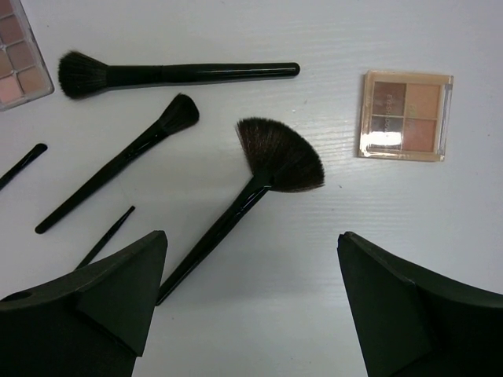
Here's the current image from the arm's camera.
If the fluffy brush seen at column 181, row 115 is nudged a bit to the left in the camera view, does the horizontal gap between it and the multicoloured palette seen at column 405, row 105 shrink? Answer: No.
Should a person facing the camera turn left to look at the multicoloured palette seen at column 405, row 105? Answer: Yes.
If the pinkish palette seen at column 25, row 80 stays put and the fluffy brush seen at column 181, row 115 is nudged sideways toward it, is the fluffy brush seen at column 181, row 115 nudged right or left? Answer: Left.
